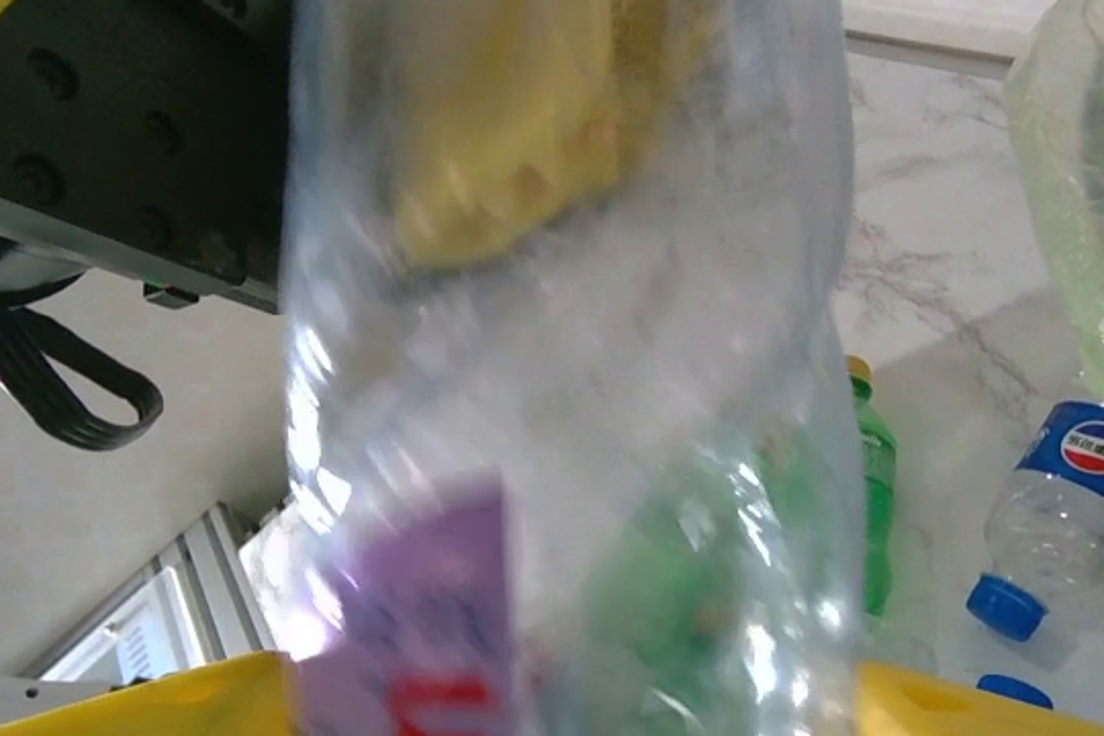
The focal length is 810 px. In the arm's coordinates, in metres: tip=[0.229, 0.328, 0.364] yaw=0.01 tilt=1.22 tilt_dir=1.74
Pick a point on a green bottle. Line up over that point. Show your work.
Green bottle: pixel (878, 442)
Going straight down, the gripper lands at: (562, 697)
Error right in the picture ≈ 0.051 m
Error up in the picture ≈ 0.237 m
Picture right, in the arm's axes = (cos(yaw), sin(yaw)) = (cos(0.01), sin(0.01)) = (1.000, 0.010)
Picture up, in the arm's axes = (-sin(yaw), cos(yaw)) = (-0.010, 1.000)
Move = error right × picture right + error up × picture up = 0.051 × (1.000, 0.010) + 0.237 × (-0.010, 1.000) = (0.049, 0.238) m
Goal = tip + move = (0.229, 0.328) + (0.049, 0.238) = (0.278, 0.566) m
Length of the move = √(0.049² + 0.238²) = 0.243 m
Lined up before moving (within 0.02 m)? 0.243 ≥ 0.02, so no
